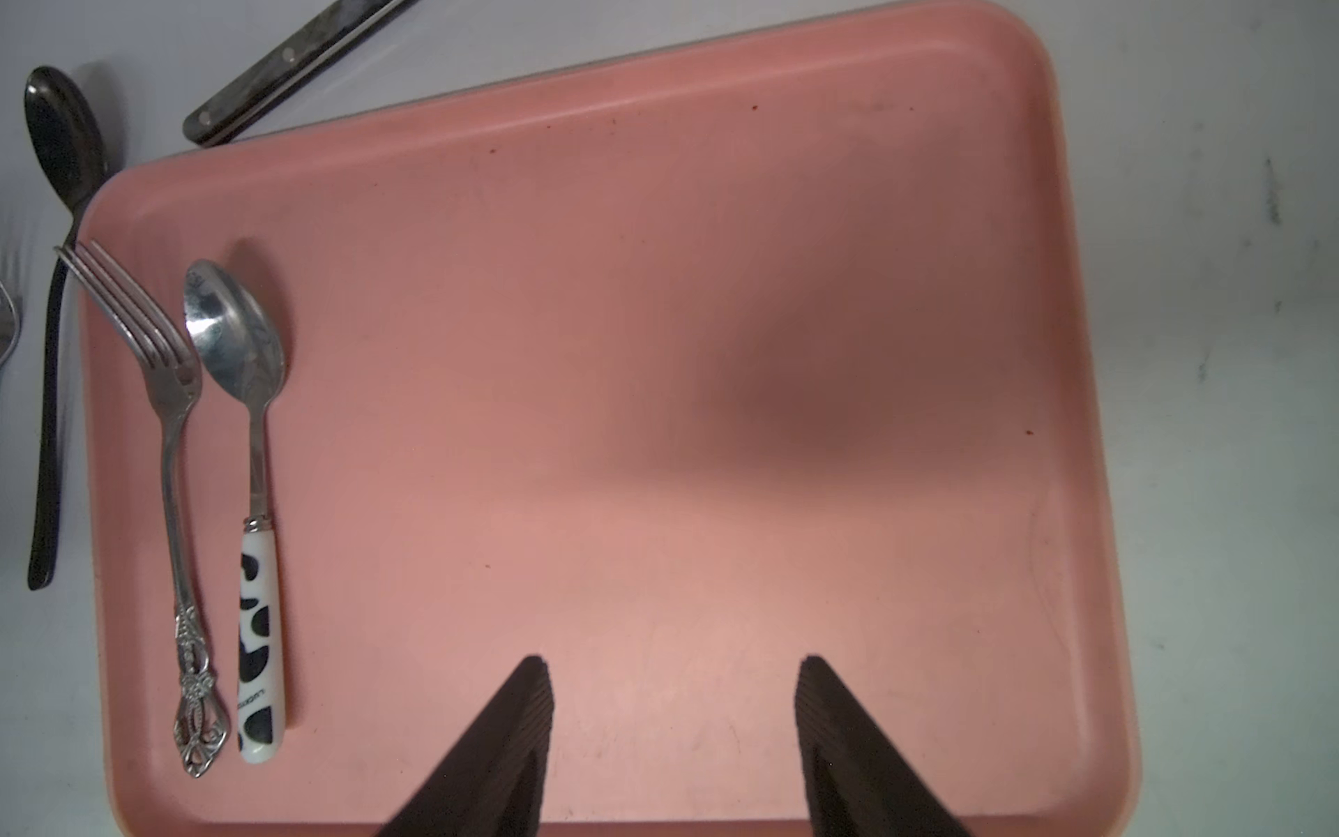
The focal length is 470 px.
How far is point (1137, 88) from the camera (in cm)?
16.2
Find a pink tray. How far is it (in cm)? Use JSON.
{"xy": [685, 411], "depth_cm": 17.6}
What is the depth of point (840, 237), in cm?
17.1
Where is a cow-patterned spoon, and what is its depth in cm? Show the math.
Position in the image: (234, 335)
Endpoints: (227, 274), (284, 730)
Span in the image = √((284 − 227)² + (730 − 274)²) = 460 px
Actual span ≈ 16.9 cm
Distance = focal length × actual span ÷ span in the image = 470 × 16.9 ÷ 460 = 17.3 cm
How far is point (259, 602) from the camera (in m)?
0.185
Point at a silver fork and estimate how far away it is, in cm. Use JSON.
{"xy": [169, 361], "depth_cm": 20.0}
